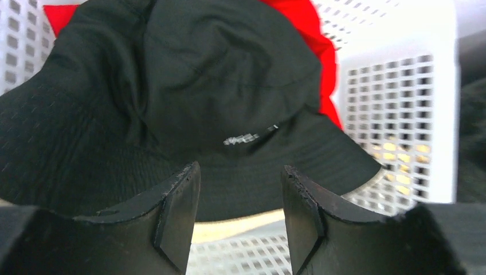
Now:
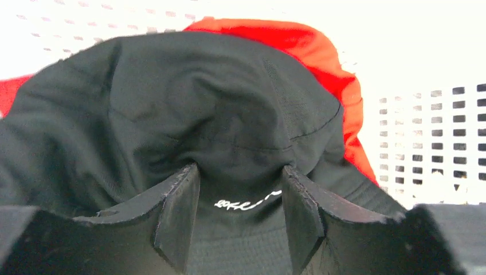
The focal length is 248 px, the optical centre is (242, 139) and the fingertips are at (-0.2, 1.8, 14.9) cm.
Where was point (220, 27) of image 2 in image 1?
out of view
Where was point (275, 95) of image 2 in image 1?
[273, 47]
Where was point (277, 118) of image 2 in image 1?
[273, 65]
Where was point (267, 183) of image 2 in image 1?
[262, 119]
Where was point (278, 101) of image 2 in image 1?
[275, 52]
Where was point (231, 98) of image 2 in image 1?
[239, 44]
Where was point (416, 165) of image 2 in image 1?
[375, 120]
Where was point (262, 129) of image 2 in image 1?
[260, 72]
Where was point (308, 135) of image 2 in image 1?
[295, 83]
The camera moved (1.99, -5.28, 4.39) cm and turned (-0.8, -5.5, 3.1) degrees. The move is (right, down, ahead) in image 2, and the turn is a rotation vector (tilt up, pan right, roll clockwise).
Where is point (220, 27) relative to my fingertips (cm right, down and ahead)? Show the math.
In image 1: out of view, so can't triangulate
Estimated depth: about 13.4 cm
Right of the camera = (x - centre x) * depth / focal length = (220 - 242) * 13.4 / 248 = -1.2 cm
Down from the camera = (y - centre y) * depth / focal length = (27 - 139) * 13.4 / 248 = -6.1 cm
Offset = (right, down, depth) - fingertips = (-1.2, -6.1, 13.4) - (-0.2, 1.8, 14.9) = (-1.0, -7.9, -1.5) cm
Is that point where the fingertips would close? no
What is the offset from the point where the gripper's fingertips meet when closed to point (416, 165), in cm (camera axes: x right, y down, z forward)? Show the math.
In image 1: (375, 120)
Lens distortion: small
Without the rotation = (375, 120) rotated by (0.8, 5.5, -3.1) degrees = (406, 107)
Parallax in y = 107 - 165 = -58 px
Pixels from centre = 107 - 139 = -32 px
Depth = (focal length * move down - pixels from centre * move ahead) / parallax = (248 * (-5.28) - (-32) * 4.39) / (-58) = (-1309.44 - (-140.48)) / (-58) = -1168.96 / (-58) = 20.2 cm
Right of the camera: about 14.3 cm
Down from the camera: about 2.2 cm
Offset = (right, down, depth) - fingertips = (14.3, 2.2, 20.2) - (-0.2, 1.8, 14.9) = (14.5, 0.4, 5.3) cm
Is that point where the fingertips would close? no
